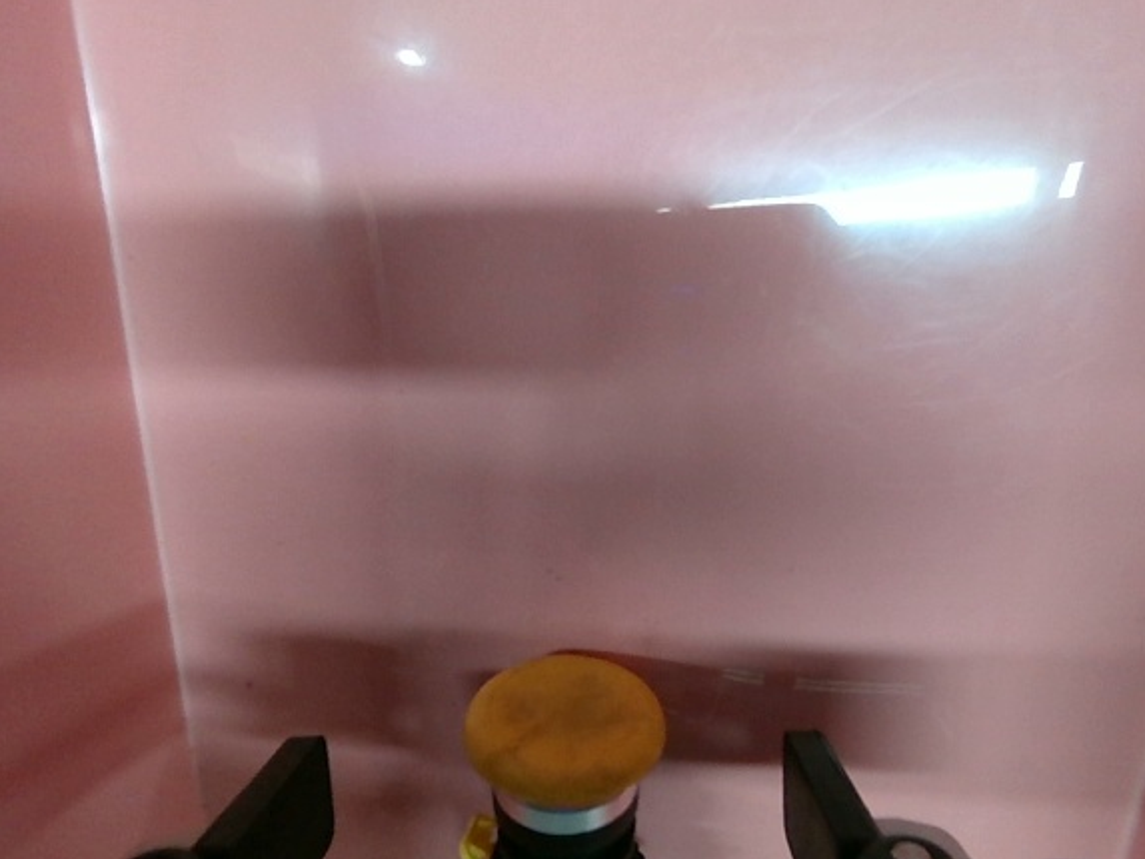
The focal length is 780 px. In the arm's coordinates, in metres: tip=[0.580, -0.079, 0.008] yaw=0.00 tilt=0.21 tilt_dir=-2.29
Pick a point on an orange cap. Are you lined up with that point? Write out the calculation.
Orange cap: pixel (562, 730)
Spot straight below the gripper: (559, 759)
Offset right in the image ≈ 0.003 m
Offset up in the image ≈ 0.015 m
Image right, in the arm's axes = (cos(yaw), sin(yaw)) = (cos(0.00), sin(0.00)) = (1.000, 0.000)
Image up, in the arm's axes = (-sin(yaw), cos(yaw)) = (0.000, 1.000)
Move = offset right * image right + offset up * image up = 0.003 * (1.000, 0.000) + 0.015 * (0.000, 1.000) = (0.003, 0.015) m
Goal = tip + move = (0.580, -0.079) + (0.003, 0.015) = (0.583, -0.064) m
Length of the move = sqrt(0.003^2 + 0.015^2) = 0.015 m
Lined up (within 0.02 m)? 0.015 < 0.02, so yes
